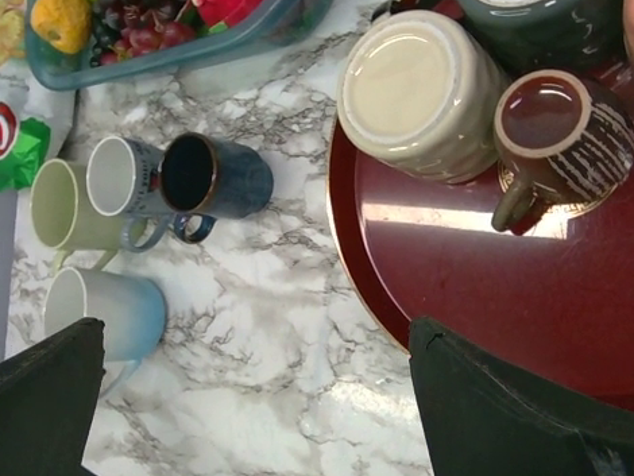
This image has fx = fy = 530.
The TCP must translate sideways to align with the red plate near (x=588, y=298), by 0.190 m right.
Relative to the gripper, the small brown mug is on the right.
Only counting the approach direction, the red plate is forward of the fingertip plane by 0.099 m.
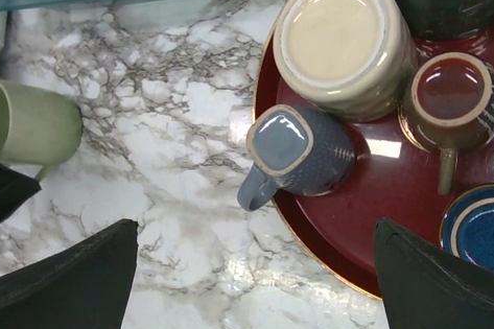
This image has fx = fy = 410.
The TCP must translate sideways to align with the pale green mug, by 0.236 m left.
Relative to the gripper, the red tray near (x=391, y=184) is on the right.
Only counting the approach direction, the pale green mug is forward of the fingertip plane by 0.212 m.
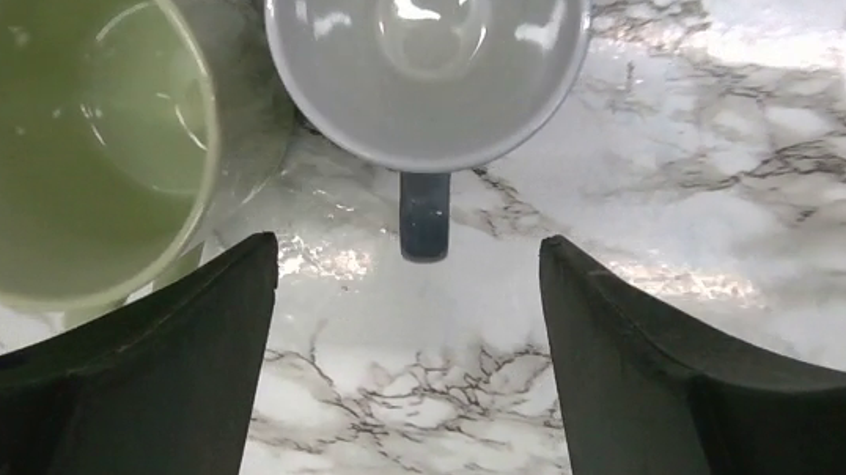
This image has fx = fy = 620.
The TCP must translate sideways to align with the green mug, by 0.107 m left.
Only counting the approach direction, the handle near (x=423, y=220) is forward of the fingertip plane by 0.011 m.
